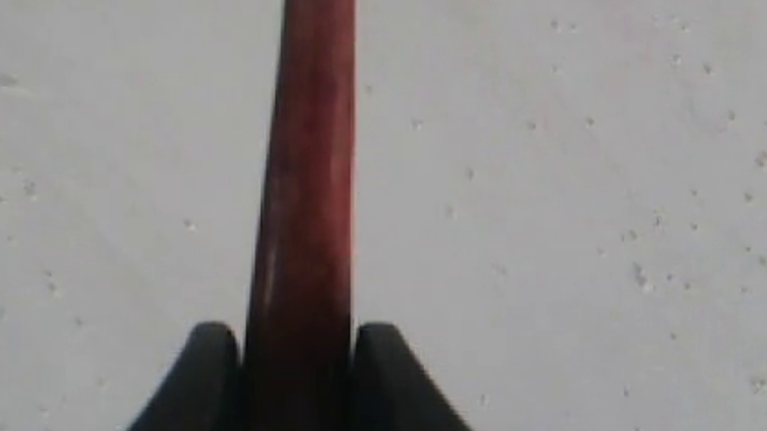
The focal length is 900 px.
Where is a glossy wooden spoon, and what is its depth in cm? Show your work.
Location: (298, 316)
Edge pixels: (266, 167), (351, 172)
Span in pixels = sqrt((351 - 266)^2 + (172 - 167)^2) = 85 px
True span: about 1.0 cm
Distance = focal length * true span / span in pixels = 900 * 1.0 / 85 = 10.6 cm
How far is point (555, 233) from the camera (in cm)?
26.6
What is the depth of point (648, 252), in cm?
26.7
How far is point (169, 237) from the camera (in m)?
0.27
